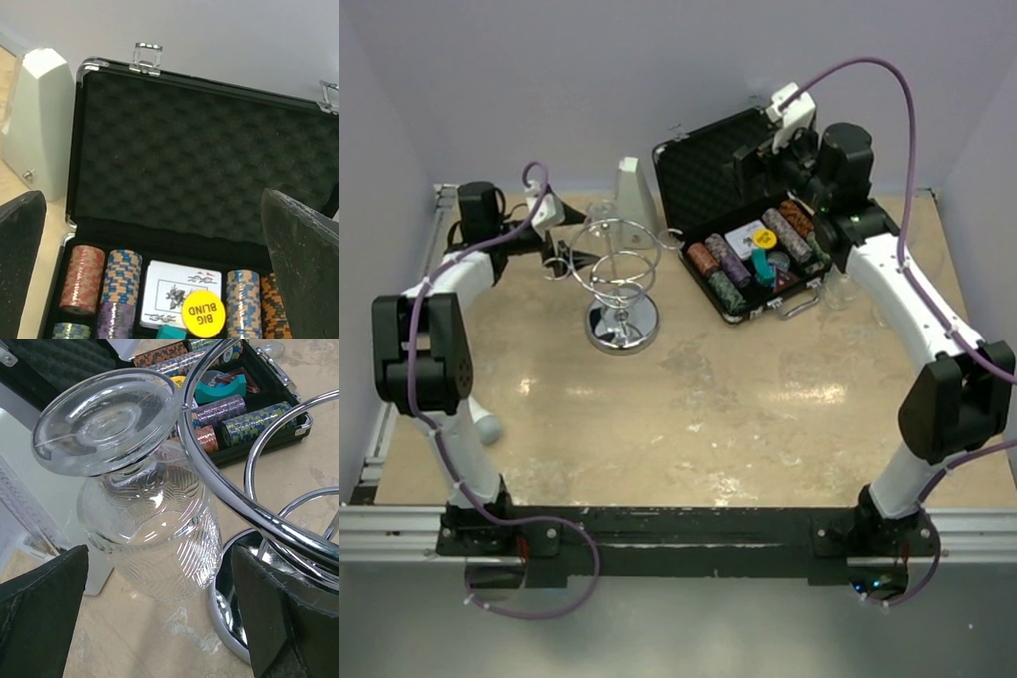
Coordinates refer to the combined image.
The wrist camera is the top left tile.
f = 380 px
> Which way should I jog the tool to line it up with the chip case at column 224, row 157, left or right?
right
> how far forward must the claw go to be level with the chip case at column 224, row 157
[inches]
approx. 6.7 inches
